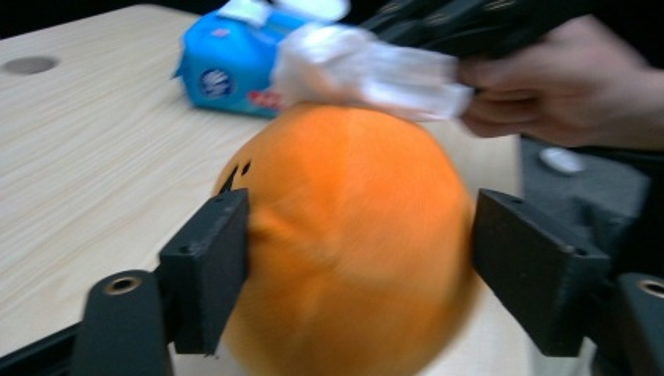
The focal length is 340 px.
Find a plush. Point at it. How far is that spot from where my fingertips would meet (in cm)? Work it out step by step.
Where the fingertips would meet: pixel (360, 210), depth ~ 11.4 cm
Plush: pixel (356, 301), depth ~ 8.2 cm
Forward = object depth - fingertip depth = 8.2 - 11.4 = -3.2 cm
Right of the fingertips ~ -0.4 cm
Down from the fingertips ~ 2.0 cm
Straight-line distance = sqrt(forward**2 + right**2 + down**2) = sqrt((-3.2)**2 + (-0.4)**2 + 2.0**2) = 3.8 cm
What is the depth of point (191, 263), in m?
0.064
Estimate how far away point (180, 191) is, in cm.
25.0
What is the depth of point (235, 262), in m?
0.082
